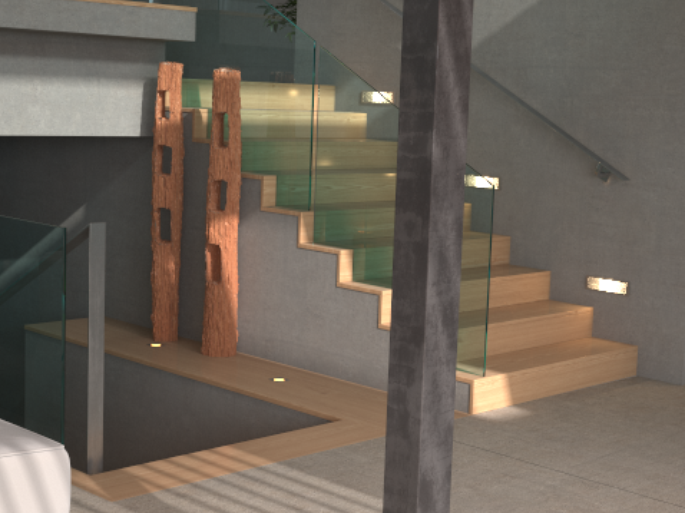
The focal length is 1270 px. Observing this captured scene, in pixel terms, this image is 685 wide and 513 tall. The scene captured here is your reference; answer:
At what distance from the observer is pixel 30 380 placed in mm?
5073

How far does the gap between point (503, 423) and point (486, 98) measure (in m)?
2.52

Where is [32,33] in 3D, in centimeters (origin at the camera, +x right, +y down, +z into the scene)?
(-170, -123, 714)

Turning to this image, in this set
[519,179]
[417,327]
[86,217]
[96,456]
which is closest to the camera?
[417,327]

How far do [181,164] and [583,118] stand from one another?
7.78 ft

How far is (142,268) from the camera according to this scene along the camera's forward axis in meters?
8.06

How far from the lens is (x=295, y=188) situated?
7.09m

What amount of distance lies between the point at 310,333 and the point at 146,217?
161cm

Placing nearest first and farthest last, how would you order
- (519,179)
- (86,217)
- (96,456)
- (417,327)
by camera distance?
(417,327), (96,456), (519,179), (86,217)

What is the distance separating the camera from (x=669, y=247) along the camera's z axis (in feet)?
22.5

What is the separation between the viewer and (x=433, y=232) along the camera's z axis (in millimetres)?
3075

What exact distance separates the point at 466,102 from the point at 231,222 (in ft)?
13.8

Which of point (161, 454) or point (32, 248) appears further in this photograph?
point (161, 454)

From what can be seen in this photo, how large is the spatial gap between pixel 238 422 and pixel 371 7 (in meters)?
3.21

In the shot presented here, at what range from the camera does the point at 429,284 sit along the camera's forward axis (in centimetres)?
309

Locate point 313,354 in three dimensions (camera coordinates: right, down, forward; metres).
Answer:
(-0.16, 0.53, 6.94)

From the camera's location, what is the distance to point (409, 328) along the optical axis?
3138mm

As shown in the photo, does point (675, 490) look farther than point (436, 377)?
Yes

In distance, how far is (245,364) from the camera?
7088mm

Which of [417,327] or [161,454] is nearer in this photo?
[417,327]

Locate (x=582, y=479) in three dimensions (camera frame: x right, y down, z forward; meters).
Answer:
(0.98, 0.91, 5.12)

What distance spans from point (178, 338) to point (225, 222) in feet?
3.13

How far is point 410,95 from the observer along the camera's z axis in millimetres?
3084
